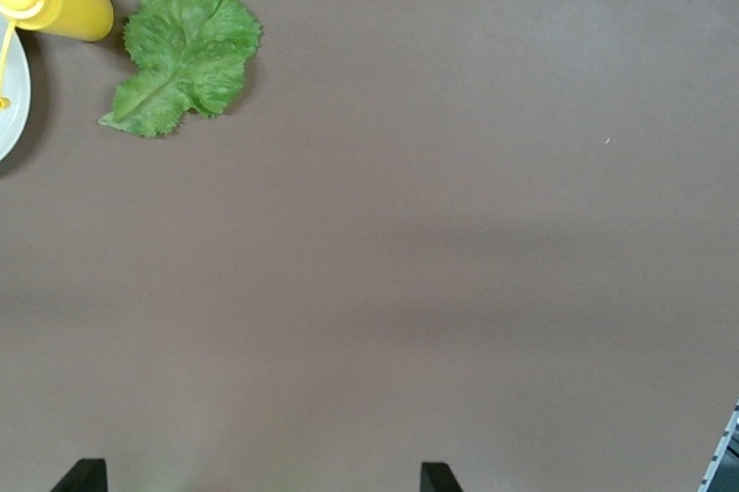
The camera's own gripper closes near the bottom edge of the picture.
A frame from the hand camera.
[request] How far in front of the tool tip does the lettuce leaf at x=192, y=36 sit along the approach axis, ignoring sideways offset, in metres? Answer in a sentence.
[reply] Moving straight along its axis, the tool tip reaches the level of the lettuce leaf at x=192, y=36 after 0.346 metres.
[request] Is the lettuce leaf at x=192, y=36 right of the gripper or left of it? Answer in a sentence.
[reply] The side of the gripper that the lettuce leaf at x=192, y=36 is on is the left.
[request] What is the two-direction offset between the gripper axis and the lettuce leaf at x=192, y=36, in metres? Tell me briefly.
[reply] You'd move 0.087 metres to the left and 0.242 metres up.
